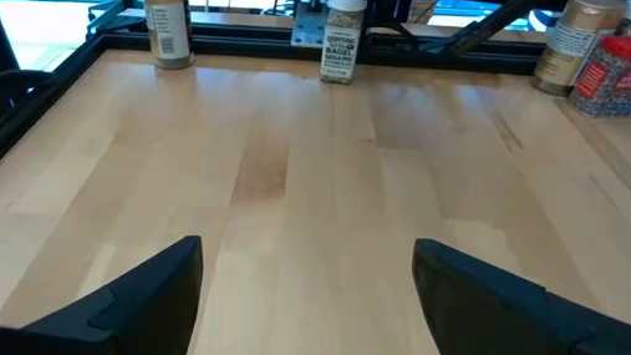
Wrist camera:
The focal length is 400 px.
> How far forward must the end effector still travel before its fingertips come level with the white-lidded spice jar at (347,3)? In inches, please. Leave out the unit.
16.6
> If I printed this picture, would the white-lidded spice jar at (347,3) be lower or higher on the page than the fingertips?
higher
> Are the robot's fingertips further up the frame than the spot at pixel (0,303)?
yes
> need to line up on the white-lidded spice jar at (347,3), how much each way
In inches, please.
3.6 right / 3.8 up
